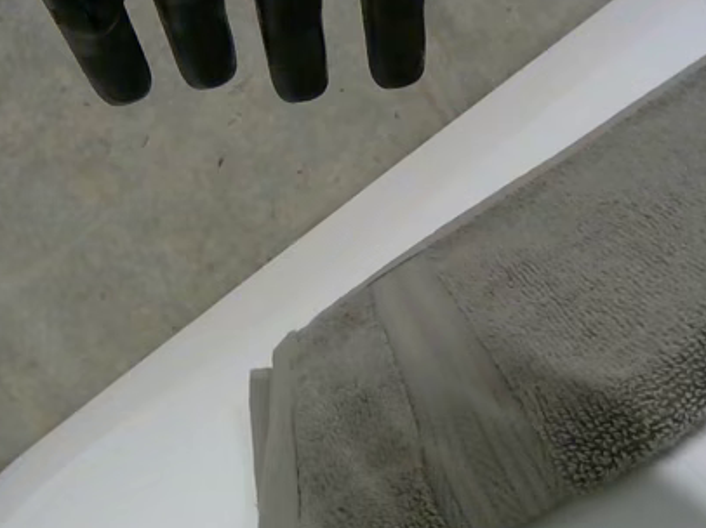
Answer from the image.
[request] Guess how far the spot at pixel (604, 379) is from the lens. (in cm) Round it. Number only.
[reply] 20
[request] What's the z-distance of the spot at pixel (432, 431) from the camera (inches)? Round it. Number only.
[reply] 9
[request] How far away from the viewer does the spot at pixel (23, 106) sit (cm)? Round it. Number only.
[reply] 58
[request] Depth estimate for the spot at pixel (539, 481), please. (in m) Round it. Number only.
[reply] 0.19
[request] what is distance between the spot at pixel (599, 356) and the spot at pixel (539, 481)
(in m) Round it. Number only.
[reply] 0.05
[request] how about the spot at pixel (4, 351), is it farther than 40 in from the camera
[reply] no
